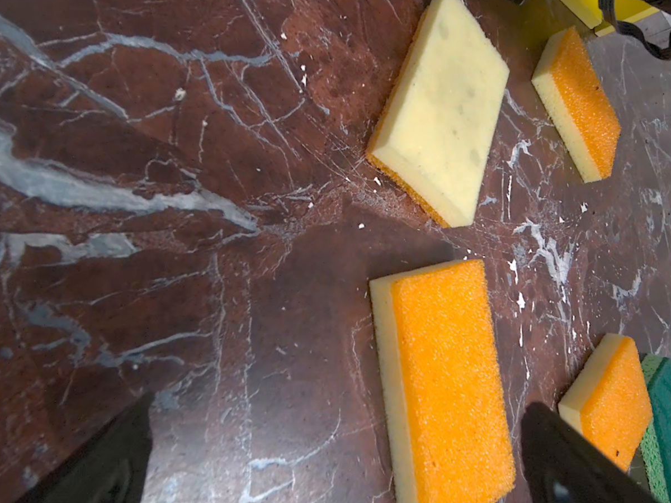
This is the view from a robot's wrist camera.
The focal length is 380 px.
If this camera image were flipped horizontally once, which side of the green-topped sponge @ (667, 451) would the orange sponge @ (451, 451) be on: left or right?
Right
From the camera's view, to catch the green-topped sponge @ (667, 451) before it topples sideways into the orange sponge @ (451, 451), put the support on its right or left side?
Left
